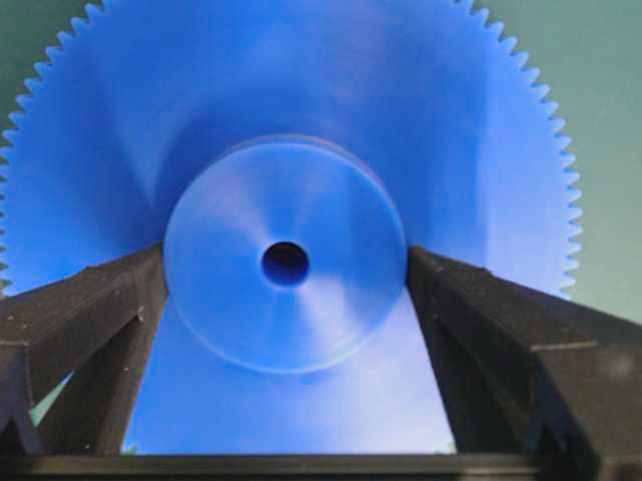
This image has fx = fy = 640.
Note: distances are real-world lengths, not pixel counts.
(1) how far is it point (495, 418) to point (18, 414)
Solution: Roughly 3.4 inches in a straight line.
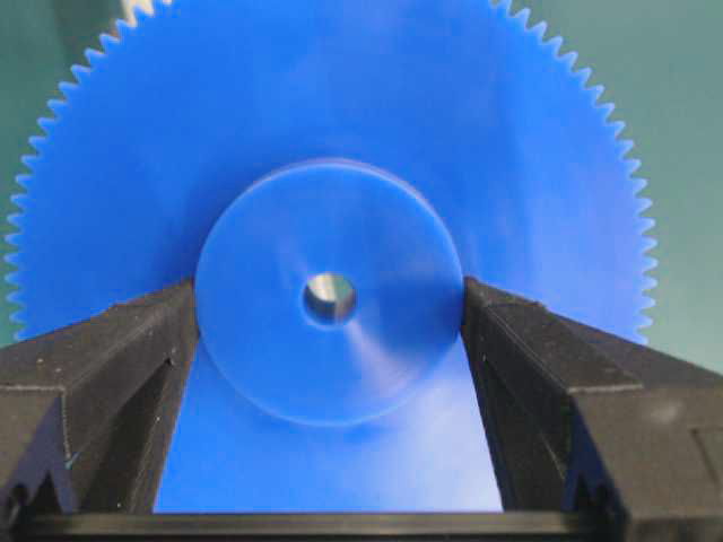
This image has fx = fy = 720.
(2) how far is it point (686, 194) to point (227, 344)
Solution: Roughly 10.7 inches in a straight line.
